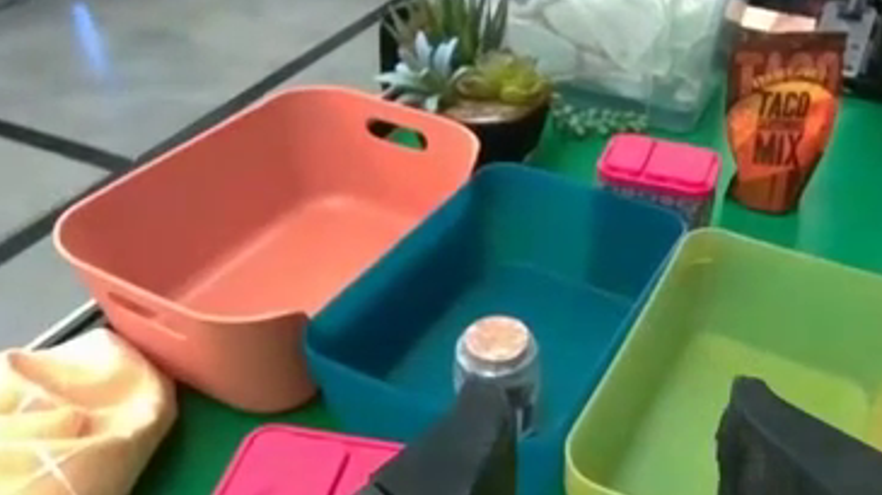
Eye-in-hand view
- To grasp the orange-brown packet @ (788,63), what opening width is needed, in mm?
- 74 millimeters
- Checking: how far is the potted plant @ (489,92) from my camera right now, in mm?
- 539 millimeters
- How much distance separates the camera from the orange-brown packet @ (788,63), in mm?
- 518 millimeters
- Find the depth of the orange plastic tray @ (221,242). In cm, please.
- 48.5 centimeters
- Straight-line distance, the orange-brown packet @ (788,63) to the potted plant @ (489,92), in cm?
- 20.2 centimeters
